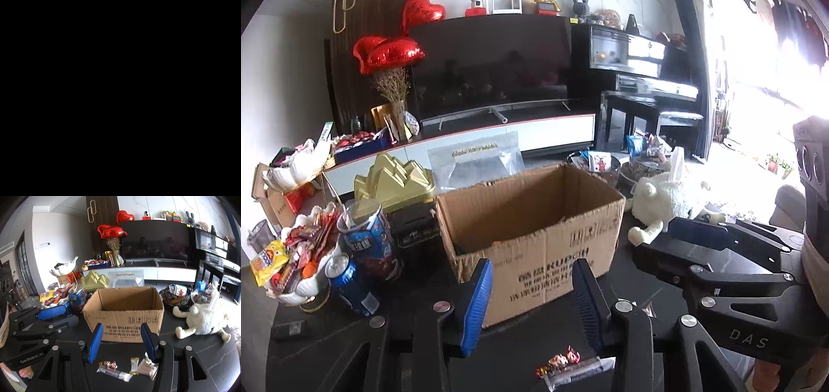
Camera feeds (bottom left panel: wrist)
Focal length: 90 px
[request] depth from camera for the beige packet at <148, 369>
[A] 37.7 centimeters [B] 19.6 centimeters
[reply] B
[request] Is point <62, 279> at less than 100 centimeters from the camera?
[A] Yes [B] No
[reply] B
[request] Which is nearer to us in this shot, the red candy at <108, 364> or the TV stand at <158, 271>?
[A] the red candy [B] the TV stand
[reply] A
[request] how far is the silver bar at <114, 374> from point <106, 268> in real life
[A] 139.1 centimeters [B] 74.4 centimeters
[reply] A
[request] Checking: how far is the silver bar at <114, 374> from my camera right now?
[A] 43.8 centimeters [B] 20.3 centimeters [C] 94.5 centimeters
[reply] B
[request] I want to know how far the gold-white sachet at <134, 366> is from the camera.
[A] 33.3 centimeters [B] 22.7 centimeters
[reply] B
